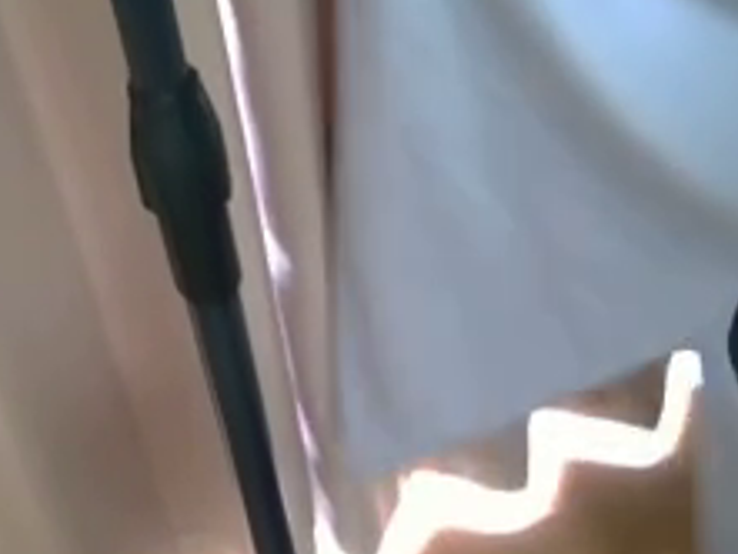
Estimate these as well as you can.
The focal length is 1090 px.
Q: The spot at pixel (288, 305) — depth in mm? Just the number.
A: 803
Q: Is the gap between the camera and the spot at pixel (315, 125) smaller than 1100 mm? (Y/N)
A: Y
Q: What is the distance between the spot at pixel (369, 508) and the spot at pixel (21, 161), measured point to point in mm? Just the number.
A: 522
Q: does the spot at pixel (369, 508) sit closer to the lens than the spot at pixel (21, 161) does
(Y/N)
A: N
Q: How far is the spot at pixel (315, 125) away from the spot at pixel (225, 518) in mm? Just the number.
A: 444
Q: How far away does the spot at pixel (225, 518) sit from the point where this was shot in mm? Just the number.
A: 991
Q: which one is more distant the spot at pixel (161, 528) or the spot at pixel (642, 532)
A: spot at pixel (642, 532)
